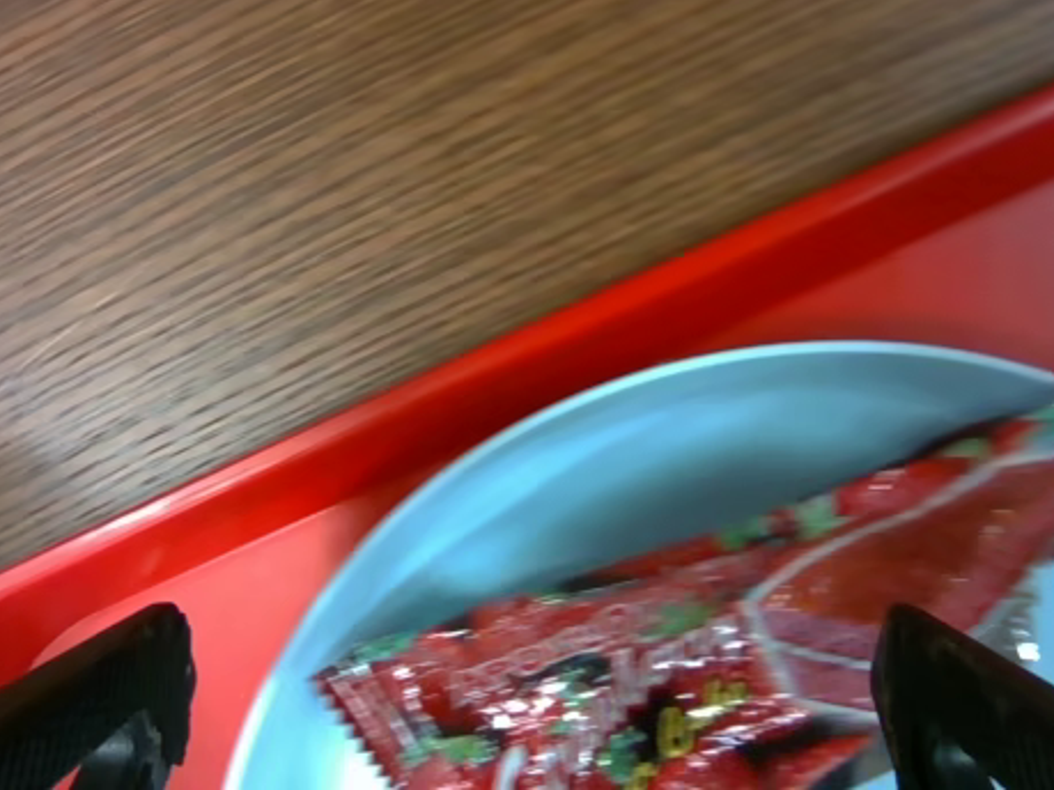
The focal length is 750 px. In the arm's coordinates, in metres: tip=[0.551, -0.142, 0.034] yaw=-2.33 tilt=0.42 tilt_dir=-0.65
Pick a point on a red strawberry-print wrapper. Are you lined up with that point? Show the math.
Red strawberry-print wrapper: pixel (662, 676)
Where the gripper would land: (541, 574)
Offset right in the image ≈ 0.021 m
Offset up in the image ≈ -0.015 m
Image right, in the arm's axes = (cos(yaw), sin(yaw)) = (cos(-2.33), sin(-2.33)) = (-0.688, -0.725)
Image up, in the arm's axes = (-sin(yaw), cos(yaw)) = (0.725, -0.688)
Move = offset right * image right + offset up * image up = 0.021 * (-0.688, -0.725) + (-0.015) * (0.725, -0.688) = (-0.025, -0.005) m
Goal = tip + move = (0.551, -0.142) + (-0.025, -0.005) = (0.526, -0.147) m
Length of the move = sqrt((-0.025)^2 + (-0.005)^2) = 0.025 m
Lined up (within 0.02 m)? 0.025 >= 0.02, so no
